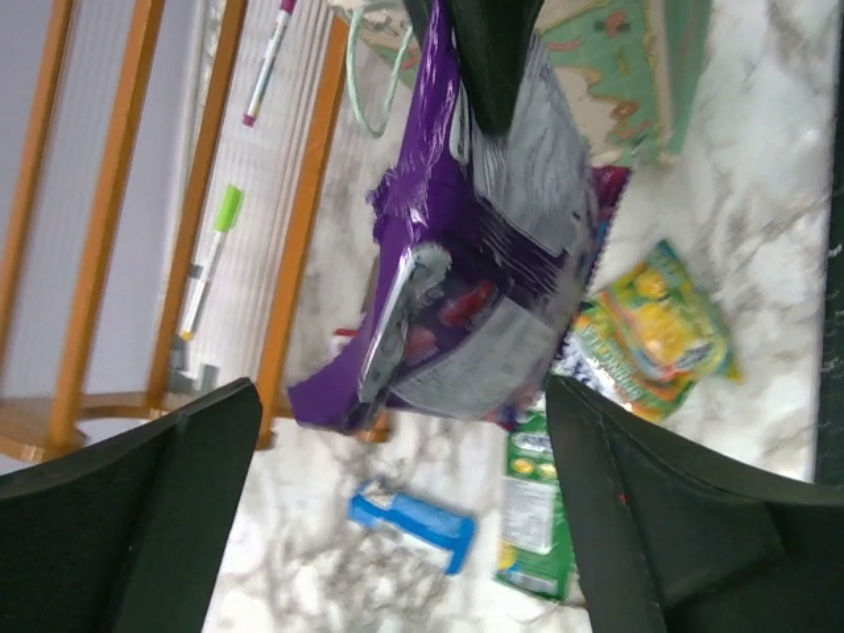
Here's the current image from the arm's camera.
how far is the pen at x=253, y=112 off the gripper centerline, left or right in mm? left: 137
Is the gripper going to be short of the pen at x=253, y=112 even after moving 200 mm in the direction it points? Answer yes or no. yes
